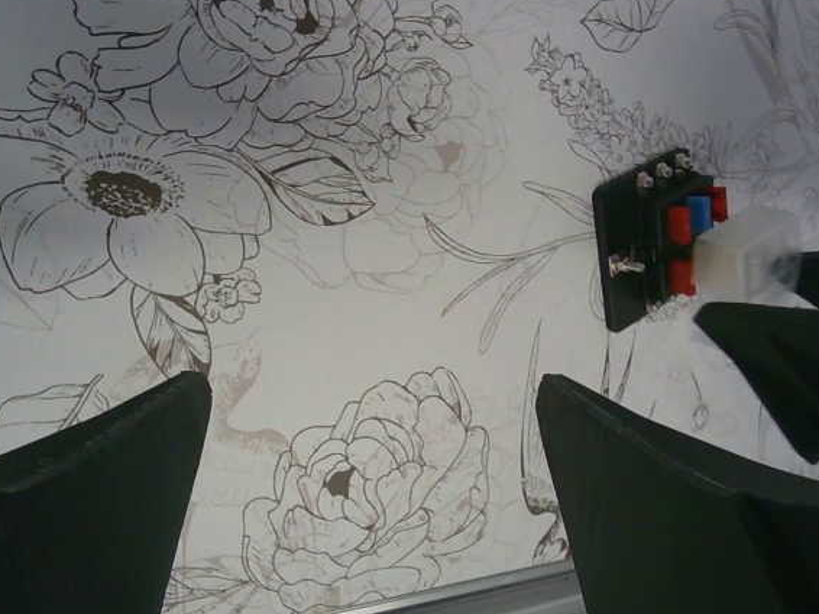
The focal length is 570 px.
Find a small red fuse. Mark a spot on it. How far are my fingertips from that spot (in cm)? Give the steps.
Where the fingertips would meet: at (354, 384), depth: about 15.0 cm
Small red fuse: at (677, 213), depth: about 28.2 cm
Forward = object depth - fingertip depth = 28.2 - 15.0 = 13.2 cm
Right of the fingertips: about 15.6 cm
Down from the fingertips: about -6.9 cm
Total distance = sqrt(forward^2 + right^2 + down^2) = sqrt(13.2^2 + 15.6^2 + (-6.9)^2) = 21.6 cm
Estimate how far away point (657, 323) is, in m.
0.34
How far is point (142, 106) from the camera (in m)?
0.18
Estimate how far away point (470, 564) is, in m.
0.32
